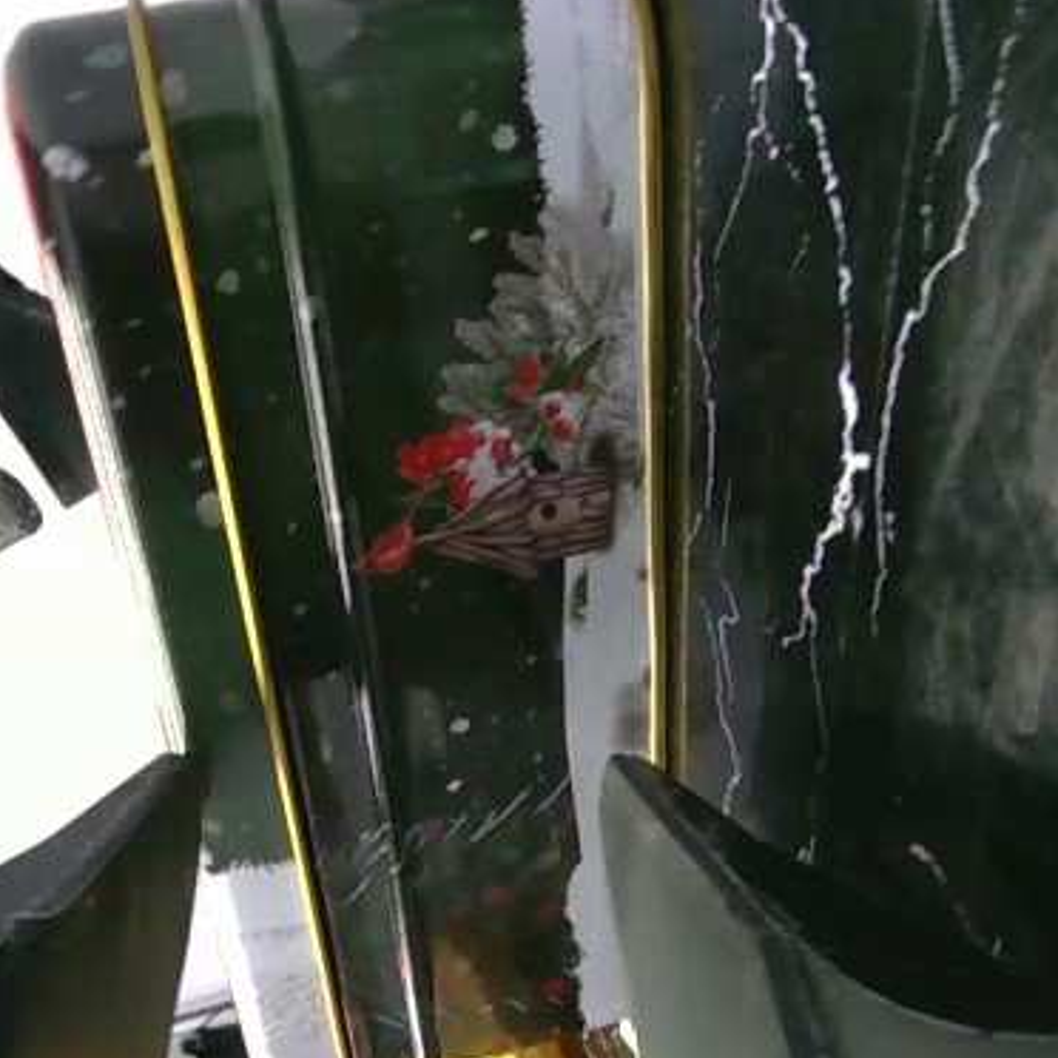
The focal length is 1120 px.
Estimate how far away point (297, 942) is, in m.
0.161
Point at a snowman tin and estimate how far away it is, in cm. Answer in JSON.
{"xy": [348, 217], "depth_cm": 12.2}
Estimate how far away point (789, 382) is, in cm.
11.3
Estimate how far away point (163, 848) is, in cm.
12.4
